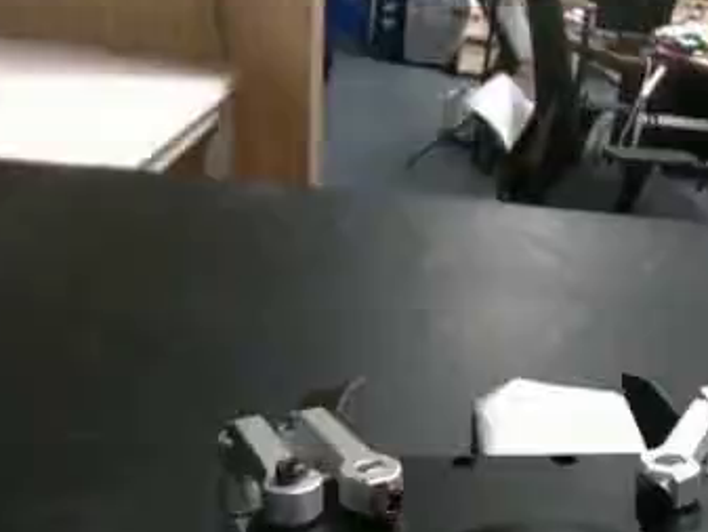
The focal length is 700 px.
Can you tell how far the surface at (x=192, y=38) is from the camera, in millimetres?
1319

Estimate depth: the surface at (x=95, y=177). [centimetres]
60.6

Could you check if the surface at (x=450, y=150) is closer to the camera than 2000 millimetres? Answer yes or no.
no

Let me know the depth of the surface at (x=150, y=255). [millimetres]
480

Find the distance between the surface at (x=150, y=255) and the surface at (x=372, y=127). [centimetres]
371.4

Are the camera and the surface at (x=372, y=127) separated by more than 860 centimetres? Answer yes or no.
no

